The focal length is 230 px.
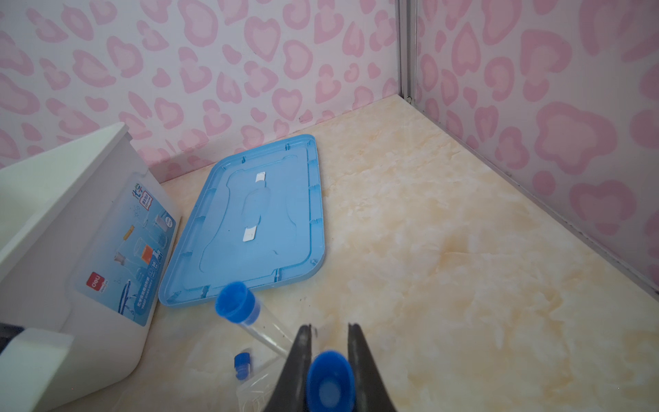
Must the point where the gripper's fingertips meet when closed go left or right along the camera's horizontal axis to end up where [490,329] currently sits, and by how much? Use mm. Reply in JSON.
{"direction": "right", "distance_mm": 152}

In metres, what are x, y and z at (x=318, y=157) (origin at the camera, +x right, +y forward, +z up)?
(-0.020, 0.471, 0.095)

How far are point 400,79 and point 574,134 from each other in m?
0.392

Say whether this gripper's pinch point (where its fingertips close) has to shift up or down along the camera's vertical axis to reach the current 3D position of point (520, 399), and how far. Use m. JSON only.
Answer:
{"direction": "down", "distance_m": 0.090}

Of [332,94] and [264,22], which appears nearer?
[264,22]

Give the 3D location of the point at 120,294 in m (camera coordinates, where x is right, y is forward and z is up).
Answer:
(-0.244, 0.271, -0.096)

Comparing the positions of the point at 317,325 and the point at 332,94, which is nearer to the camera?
the point at 317,325

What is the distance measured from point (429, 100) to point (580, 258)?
16.35 inches

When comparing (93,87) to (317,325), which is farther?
(93,87)

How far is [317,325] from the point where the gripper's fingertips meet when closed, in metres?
0.176

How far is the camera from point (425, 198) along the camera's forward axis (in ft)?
1.092

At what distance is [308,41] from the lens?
1.630 ft

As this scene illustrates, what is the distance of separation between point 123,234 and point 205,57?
1.209ft

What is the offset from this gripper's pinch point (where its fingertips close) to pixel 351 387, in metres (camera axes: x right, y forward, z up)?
(0.008, -0.028, 0.002)

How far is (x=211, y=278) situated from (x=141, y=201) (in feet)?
0.517

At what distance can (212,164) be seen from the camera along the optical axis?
22.40 inches

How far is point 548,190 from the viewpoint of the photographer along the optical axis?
1.076 ft

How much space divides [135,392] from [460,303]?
365 mm

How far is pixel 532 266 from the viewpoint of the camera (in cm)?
23.9

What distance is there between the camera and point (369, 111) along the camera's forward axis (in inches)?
21.38

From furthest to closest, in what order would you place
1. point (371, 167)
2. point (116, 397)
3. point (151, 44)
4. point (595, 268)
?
point (151, 44) → point (371, 167) → point (116, 397) → point (595, 268)

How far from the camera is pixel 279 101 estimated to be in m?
0.558

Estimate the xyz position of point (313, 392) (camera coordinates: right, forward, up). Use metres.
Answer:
(-0.004, 0.068, -0.051)

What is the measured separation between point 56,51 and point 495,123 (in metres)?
0.791

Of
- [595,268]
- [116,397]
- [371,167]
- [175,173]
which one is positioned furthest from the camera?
[175,173]

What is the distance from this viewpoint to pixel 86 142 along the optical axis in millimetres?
362

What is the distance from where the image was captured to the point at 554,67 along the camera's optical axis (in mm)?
276
